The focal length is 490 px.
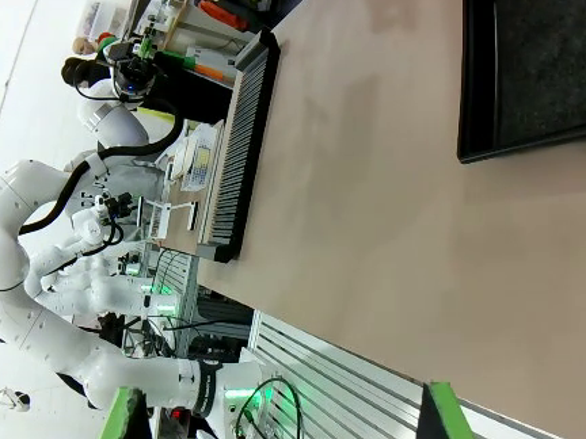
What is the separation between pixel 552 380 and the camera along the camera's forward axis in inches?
10.88

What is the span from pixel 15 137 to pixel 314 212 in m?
5.084

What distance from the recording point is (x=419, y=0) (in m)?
0.522

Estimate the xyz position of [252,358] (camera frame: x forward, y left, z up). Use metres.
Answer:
(1.136, 0.095, -0.332)

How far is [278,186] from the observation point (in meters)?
0.819

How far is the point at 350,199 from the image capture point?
586 mm

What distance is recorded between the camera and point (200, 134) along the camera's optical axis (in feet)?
7.836

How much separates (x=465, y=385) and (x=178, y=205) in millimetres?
2308

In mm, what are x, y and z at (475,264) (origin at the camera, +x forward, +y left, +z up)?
(371, -146, -34)

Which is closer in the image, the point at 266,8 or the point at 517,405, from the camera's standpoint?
the point at 517,405

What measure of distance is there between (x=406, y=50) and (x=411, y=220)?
8.17 inches

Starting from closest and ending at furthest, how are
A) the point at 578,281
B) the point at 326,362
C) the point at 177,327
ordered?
the point at 578,281 < the point at 326,362 < the point at 177,327

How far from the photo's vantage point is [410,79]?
1.692 feet

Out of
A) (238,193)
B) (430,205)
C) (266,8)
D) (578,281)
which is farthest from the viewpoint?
(266,8)

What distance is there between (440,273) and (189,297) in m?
1.829

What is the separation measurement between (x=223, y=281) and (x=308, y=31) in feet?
1.719

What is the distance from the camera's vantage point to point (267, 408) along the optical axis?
39.11 inches

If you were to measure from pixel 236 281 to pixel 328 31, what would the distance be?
0.485m

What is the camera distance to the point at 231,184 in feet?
3.287

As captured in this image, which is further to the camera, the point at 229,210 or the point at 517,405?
the point at 229,210

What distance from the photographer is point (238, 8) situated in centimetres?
376.2

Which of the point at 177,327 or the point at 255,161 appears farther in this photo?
the point at 177,327

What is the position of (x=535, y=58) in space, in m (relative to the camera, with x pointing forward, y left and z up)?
(0.332, -0.186, 0.126)
